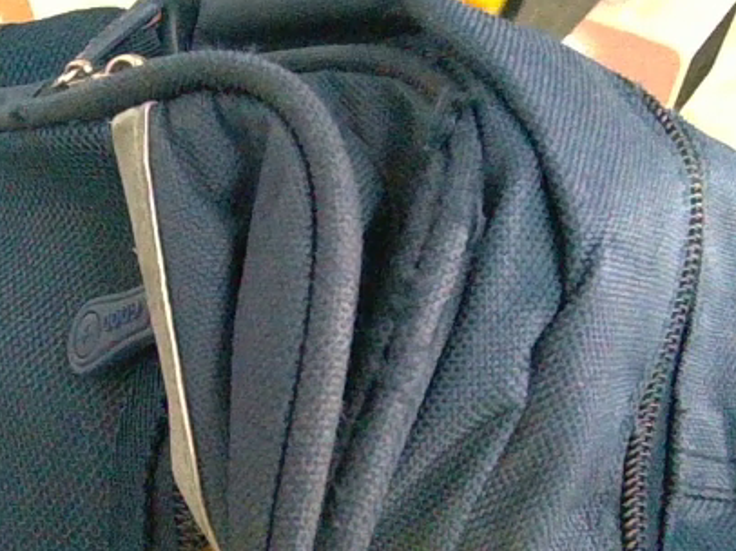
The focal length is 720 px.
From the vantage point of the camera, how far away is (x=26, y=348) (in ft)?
0.43

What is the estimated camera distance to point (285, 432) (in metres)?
0.07

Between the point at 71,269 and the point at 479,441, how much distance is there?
0.277 ft

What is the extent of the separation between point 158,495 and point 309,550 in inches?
2.24

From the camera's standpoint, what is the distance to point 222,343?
0.296 feet

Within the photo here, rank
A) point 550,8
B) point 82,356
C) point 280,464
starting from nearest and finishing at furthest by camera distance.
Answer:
point 280,464
point 82,356
point 550,8

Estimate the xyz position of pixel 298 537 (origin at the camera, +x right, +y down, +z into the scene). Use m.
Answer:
(-0.007, 0.026, 0.068)

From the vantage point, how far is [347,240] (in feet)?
0.26

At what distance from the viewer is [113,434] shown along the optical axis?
0.398 ft

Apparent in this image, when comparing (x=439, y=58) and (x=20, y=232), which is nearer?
(x=439, y=58)

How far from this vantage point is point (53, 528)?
0.396ft

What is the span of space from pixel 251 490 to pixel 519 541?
38mm

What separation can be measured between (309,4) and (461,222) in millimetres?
59

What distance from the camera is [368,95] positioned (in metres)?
0.11

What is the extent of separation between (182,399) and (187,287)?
15 mm

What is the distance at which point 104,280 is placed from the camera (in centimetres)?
12.9

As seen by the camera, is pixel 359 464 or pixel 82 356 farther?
pixel 82 356

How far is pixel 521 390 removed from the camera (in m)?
0.09

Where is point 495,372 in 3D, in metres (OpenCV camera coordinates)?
(0.016, 0.012, 0.091)

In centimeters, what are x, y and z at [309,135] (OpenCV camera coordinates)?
(-0.7, -1.7, 8.6)

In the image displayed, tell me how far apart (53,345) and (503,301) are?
8.5 cm

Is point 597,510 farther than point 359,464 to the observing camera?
Yes

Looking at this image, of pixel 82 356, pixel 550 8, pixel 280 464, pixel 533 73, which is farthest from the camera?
pixel 550 8
